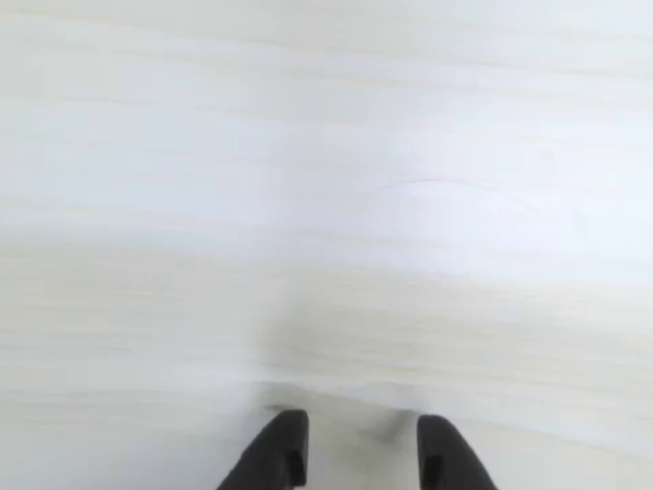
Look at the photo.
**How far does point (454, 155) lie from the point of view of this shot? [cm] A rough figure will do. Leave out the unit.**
14

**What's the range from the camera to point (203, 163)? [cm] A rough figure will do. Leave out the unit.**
13

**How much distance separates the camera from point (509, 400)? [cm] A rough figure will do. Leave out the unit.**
13

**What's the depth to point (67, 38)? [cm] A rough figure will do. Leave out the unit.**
14

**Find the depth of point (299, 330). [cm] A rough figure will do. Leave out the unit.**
13

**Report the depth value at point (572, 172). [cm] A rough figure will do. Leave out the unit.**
14

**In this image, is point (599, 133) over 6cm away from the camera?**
yep

